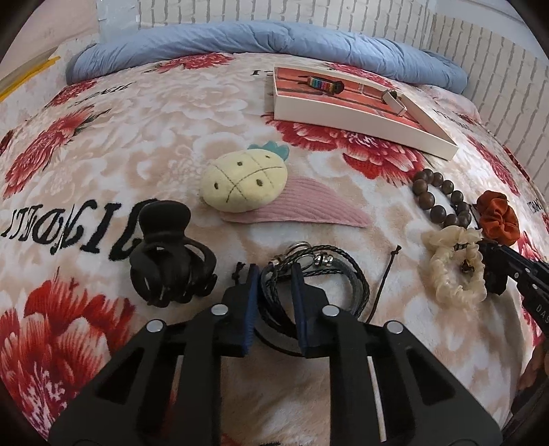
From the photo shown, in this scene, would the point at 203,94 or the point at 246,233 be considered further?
the point at 203,94

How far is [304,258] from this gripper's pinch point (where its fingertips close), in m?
0.022

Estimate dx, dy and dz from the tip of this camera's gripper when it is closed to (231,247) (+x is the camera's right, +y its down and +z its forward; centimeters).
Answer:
(-2.8, -1.6, 0.4)

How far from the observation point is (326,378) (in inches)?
3.44

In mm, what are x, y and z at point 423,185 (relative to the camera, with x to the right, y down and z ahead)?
(164, -36, 190)

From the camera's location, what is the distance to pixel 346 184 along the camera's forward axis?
0.616 feet

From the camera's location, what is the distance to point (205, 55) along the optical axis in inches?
21.95

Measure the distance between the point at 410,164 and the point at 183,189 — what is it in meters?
0.272

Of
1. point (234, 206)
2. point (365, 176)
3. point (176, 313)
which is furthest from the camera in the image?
point (365, 176)

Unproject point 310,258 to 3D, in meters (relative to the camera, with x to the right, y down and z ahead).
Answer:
(0.023, 0.025, 0.131)

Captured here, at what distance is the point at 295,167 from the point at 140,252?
15.0 centimetres

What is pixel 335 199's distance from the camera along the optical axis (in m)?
0.153

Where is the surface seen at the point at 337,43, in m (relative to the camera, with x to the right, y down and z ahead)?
(0.250, -0.696, 0.601)

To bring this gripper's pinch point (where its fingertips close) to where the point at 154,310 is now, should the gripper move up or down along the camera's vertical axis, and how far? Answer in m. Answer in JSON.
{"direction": "down", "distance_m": 0.018}

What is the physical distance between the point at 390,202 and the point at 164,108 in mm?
319

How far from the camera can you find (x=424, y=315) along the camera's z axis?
11.0 cm

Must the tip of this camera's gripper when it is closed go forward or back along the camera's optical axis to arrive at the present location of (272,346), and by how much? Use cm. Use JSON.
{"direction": "back", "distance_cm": 3.3}

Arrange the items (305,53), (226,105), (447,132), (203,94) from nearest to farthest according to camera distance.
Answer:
(226,105) → (203,94) → (447,132) → (305,53)

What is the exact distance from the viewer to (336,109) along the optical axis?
23.0 cm

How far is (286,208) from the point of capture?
13.8 cm

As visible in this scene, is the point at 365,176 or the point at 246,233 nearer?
the point at 246,233

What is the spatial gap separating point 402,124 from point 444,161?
0.437 ft

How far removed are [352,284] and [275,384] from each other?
3.01 inches

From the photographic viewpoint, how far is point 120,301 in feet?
0.316

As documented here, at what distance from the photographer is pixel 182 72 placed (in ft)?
1.307

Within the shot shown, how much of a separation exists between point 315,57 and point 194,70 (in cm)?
49.5

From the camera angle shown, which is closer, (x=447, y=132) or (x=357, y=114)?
(x=357, y=114)
